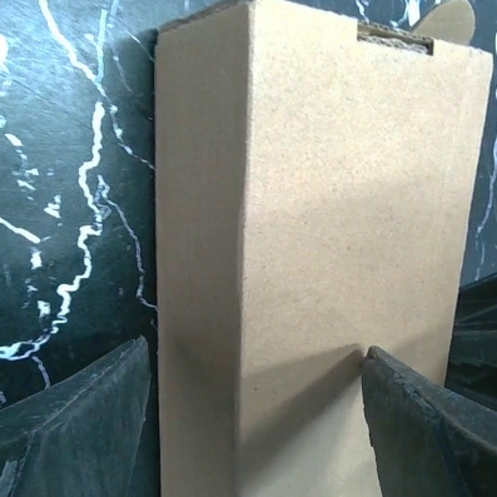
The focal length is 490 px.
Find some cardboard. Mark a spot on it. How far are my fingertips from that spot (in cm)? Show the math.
Where the fingertips would meet: pixel (252, 356), depth ≈ 14.9 cm
Cardboard: pixel (319, 139), depth ≈ 11.9 cm
Forward = object depth − fingertip depth = 11.9 − 14.9 = -3.0 cm
Right of the fingertips ≈ 1.7 cm
Down from the fingertips ≈ -5.6 cm
Distance = √(forward² + right² + down²) = √((-3.0)² + 1.7² + (-5.6)²) = 6.6 cm
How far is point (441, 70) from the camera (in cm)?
13.7
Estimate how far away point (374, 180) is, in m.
0.133
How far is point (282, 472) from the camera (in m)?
0.142
